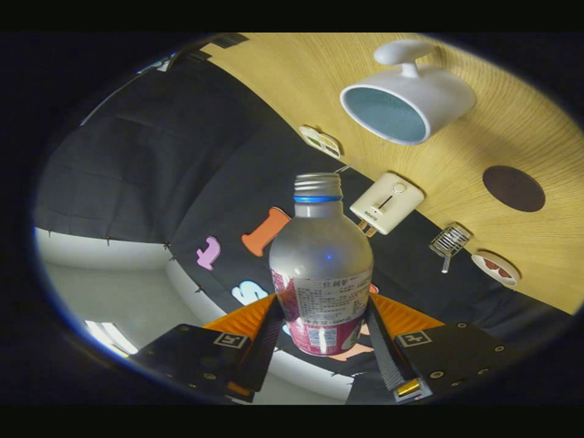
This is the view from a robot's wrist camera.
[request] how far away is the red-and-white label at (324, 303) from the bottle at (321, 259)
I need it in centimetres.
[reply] Roughly 2.9 centimetres.
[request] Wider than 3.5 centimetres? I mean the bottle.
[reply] Yes.
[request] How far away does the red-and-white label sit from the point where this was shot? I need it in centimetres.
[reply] Roughly 9.8 centimetres.
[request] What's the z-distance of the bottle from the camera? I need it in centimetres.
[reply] Roughly 9.3 centimetres.
